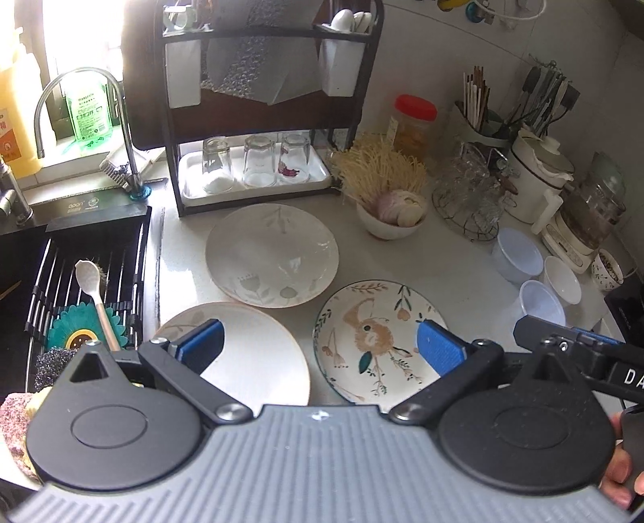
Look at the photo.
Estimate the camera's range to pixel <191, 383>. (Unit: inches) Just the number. 2.7
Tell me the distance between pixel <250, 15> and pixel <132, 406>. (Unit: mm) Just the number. 385
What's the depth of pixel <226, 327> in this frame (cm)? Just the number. 33.6
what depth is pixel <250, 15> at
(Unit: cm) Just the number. 26.8
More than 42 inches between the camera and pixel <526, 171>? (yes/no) no
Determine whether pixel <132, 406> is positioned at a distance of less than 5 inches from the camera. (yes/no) yes
